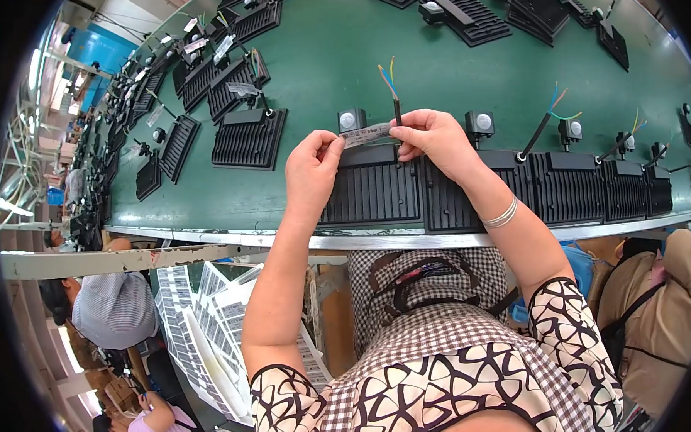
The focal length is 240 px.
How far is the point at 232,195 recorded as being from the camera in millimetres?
462

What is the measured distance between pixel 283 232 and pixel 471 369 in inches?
10.55

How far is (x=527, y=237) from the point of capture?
0.744 ft

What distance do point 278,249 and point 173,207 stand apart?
479 mm

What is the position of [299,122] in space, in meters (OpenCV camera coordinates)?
(-0.091, -0.180, 0.430)

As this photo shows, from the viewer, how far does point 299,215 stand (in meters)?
0.284

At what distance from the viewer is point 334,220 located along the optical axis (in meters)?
0.377

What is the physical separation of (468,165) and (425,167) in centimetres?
10.8

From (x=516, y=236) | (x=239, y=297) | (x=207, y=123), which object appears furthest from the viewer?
(x=207, y=123)

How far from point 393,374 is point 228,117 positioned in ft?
1.832

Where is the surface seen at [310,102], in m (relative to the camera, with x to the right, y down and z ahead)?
(-0.072, -0.223, 0.426)

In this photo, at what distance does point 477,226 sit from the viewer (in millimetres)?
315

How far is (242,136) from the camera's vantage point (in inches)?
17.39

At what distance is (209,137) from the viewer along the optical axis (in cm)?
51.2

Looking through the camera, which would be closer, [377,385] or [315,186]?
[377,385]

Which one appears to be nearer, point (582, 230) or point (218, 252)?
point (582, 230)

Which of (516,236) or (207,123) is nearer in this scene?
(516,236)

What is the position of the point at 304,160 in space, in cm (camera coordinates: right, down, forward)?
(-4.9, -6.7, 27.7)

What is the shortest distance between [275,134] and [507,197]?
1.328 feet

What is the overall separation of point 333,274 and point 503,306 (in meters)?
0.433

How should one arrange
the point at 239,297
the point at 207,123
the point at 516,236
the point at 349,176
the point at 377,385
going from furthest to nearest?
the point at 207,123, the point at 239,297, the point at 349,176, the point at 516,236, the point at 377,385

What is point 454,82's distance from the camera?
341mm

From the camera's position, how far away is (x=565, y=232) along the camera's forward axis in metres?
0.266
